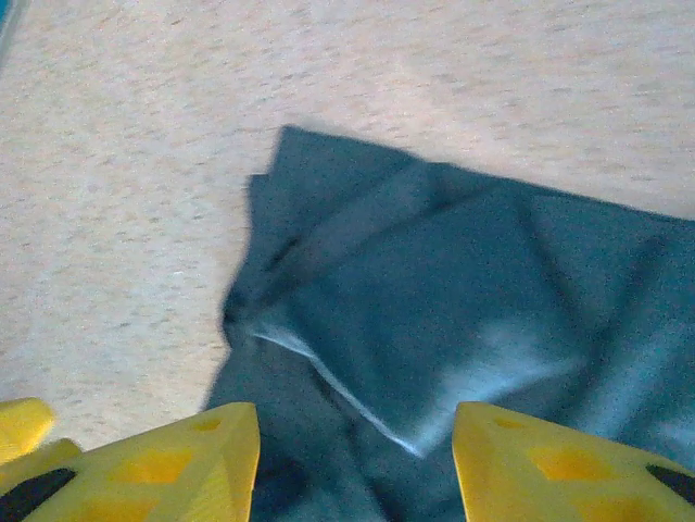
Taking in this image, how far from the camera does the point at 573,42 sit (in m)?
0.216

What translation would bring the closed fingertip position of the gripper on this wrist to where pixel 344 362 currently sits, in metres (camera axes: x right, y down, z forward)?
(-0.003, 0.007, 0.088)

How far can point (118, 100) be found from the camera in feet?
0.980

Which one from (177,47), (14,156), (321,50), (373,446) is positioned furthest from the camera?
(14,156)

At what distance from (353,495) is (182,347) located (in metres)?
0.150

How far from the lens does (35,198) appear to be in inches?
12.77

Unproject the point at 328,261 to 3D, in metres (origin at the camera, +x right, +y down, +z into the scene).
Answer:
(-0.011, -0.002, 0.219)

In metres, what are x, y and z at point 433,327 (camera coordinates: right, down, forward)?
(0.036, 0.027, 0.181)

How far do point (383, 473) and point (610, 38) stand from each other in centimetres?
24.7

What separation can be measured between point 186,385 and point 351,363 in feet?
0.529

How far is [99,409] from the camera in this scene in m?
0.312

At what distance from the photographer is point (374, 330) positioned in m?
0.185

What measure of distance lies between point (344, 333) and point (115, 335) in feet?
0.674

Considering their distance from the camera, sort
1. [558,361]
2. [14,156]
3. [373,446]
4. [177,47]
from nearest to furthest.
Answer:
1. [558,361]
2. [373,446]
3. [177,47]
4. [14,156]

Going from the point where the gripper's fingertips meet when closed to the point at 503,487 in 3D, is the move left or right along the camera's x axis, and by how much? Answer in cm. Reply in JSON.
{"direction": "right", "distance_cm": 2.3}

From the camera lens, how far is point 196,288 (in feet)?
0.934

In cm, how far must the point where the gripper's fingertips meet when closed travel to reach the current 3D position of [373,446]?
13.4

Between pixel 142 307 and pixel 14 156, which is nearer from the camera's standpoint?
pixel 142 307

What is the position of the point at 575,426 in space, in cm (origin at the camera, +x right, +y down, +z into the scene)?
(10.0, 7.2, 18.7)

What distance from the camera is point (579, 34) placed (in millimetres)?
215

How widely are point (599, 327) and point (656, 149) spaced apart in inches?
3.75

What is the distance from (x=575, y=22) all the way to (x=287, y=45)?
0.161 m

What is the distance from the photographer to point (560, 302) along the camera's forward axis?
0.623 ft

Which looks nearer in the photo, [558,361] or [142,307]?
[558,361]

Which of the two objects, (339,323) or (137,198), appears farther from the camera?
(137,198)

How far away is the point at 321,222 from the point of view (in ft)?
0.828

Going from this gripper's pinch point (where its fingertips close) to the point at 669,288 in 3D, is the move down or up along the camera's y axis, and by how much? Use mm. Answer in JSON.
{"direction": "up", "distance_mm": 25}
